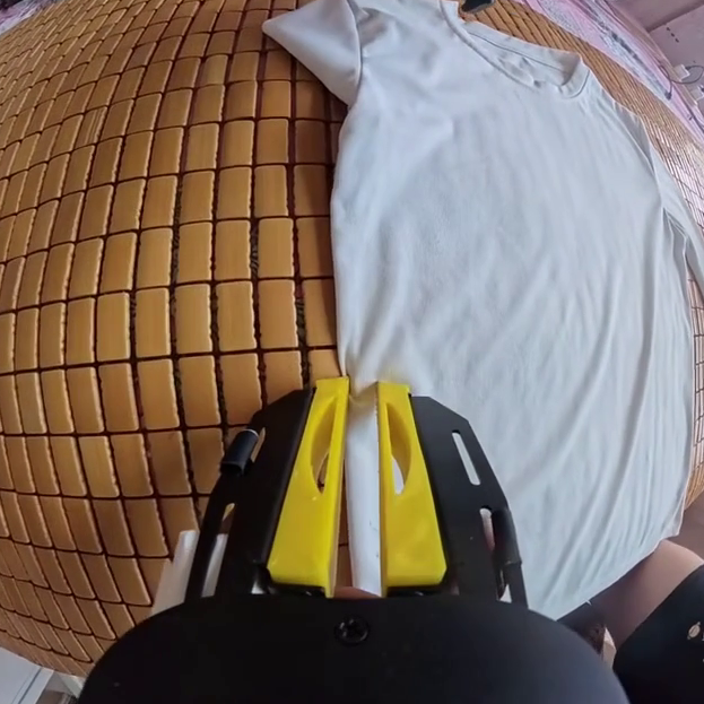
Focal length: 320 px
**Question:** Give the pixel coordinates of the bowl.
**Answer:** not found

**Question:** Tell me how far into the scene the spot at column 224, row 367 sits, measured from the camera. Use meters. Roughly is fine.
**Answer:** ~0.19 m

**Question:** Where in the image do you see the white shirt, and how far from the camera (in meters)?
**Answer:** column 506, row 278, 0.24 m

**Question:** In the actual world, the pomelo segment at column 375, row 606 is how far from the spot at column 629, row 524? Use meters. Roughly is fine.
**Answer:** can't see any pomelo segment

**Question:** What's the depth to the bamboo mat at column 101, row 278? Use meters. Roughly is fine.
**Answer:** ~0.17 m

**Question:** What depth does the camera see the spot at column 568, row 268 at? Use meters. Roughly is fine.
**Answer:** ~0.26 m

